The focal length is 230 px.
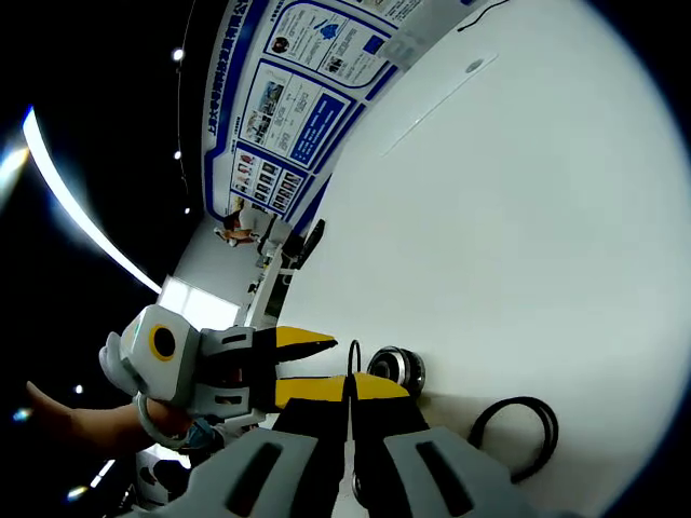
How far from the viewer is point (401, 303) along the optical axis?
0.616 ft

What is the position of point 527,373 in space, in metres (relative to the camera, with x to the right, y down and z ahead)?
(0.082, 0.049, 0.074)

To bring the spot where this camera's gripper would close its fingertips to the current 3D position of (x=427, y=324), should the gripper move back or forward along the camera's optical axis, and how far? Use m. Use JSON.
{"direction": "forward", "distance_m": 0.026}

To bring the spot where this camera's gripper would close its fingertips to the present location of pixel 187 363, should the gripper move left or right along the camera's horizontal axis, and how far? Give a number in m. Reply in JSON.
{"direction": "left", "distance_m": 0.135}

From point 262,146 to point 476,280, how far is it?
289.2 cm

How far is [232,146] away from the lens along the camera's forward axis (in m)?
2.371

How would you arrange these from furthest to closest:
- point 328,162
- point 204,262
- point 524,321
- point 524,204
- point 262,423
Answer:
point 204,262
point 328,162
point 262,423
point 524,204
point 524,321

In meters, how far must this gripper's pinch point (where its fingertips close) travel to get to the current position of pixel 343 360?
0.110

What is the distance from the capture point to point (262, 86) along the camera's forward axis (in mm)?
1614

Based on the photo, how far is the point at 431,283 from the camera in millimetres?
164

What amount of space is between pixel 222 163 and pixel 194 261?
6.966 feet

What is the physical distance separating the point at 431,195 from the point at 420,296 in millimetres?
105

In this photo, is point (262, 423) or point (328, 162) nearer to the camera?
point (262, 423)

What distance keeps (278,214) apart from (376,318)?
365.4cm

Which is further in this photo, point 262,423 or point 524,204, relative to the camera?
point 262,423

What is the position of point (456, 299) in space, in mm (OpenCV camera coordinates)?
(69, 20, 137)

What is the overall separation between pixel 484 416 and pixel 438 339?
0.201 feet

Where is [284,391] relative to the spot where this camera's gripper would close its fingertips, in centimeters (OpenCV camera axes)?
(-4.9, 2.3, 1.1)

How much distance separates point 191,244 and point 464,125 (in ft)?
15.935

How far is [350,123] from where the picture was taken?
1.953 m

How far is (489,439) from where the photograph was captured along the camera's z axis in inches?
2.81

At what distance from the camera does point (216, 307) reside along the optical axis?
12.266 feet

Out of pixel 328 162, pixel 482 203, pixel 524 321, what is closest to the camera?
pixel 524 321

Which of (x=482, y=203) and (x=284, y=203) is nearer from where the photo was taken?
(x=482, y=203)

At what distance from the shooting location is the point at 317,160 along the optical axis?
2458mm

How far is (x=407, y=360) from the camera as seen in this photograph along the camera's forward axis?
12.9 centimetres

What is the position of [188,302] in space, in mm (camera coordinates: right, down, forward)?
(-3022, 647, 3494)
